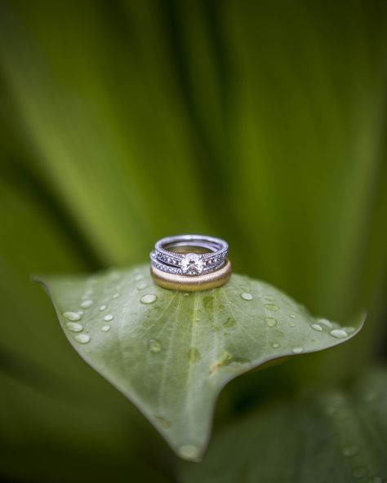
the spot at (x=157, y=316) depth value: 17.6 cm
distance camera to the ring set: 19.2 cm
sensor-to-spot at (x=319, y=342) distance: 16.7 cm
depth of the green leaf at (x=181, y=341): 17.0 cm
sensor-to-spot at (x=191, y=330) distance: 17.3 cm
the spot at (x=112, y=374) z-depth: 15.9 cm
